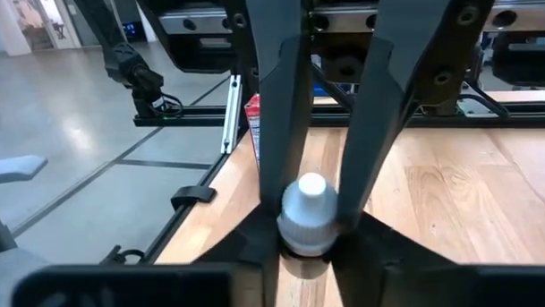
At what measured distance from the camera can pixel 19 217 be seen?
1.793 m

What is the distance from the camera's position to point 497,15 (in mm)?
97

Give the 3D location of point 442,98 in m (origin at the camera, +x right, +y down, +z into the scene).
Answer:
(0.065, -0.021, 0.110)

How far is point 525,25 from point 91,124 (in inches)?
144.70

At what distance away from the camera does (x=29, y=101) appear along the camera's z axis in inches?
156.40

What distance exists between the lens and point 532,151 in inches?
16.52

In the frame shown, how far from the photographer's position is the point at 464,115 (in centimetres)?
49.6

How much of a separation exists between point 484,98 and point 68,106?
14.687 ft

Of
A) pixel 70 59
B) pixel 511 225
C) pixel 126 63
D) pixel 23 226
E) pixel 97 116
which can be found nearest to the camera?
pixel 511 225

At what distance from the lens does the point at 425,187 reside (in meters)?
0.376

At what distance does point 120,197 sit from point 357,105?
6.915 feet

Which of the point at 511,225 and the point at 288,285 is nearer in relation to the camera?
the point at 288,285

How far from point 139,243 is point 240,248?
165.6cm

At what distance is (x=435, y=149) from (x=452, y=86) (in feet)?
1.304

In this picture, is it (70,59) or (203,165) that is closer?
(203,165)

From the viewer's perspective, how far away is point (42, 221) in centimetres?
174.4

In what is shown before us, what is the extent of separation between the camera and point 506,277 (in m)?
0.034

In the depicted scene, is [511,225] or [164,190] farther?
[164,190]

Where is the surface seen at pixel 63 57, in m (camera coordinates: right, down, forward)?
(-3.853, -1.769, 5.282)

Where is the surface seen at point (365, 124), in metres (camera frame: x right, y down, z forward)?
(0.024, -0.007, 0.073)

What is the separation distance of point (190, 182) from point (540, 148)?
1.829 m

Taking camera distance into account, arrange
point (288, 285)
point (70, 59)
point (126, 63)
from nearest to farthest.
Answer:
point (288, 285) < point (126, 63) < point (70, 59)

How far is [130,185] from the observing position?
2000 mm
